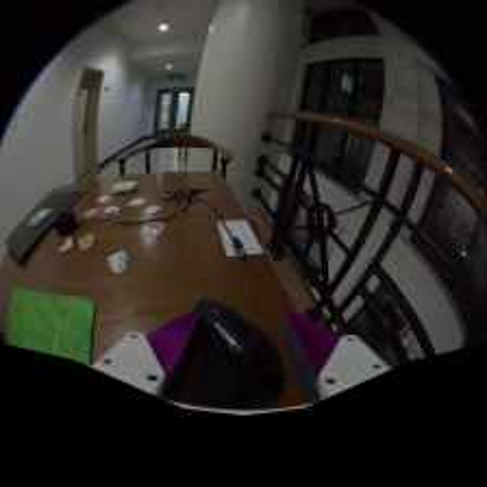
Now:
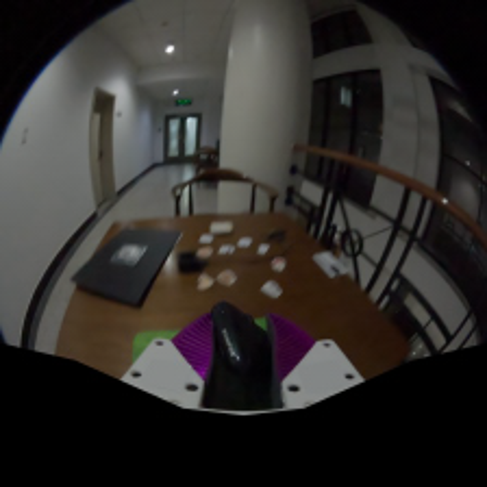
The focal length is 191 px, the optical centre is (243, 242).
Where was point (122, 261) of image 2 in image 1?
[32, 222]
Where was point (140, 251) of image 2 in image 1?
[47, 211]
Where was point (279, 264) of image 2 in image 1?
[157, 227]
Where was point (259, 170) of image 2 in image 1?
[227, 137]
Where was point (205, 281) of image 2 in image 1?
[69, 242]
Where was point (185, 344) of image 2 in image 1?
on the gripper
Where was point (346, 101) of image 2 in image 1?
[347, 87]
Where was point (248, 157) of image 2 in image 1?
[217, 123]
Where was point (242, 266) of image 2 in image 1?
[110, 228]
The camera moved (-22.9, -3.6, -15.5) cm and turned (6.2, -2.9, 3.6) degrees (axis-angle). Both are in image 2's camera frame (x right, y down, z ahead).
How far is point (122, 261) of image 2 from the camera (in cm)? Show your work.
In image 1: (32, 222)
Lens distortion: too large to triangulate
Depth by eye: about 40.3 cm
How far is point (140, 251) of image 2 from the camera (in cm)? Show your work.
In image 1: (47, 211)
Lens distortion: too large to triangulate
Depth by eye: about 45.2 cm
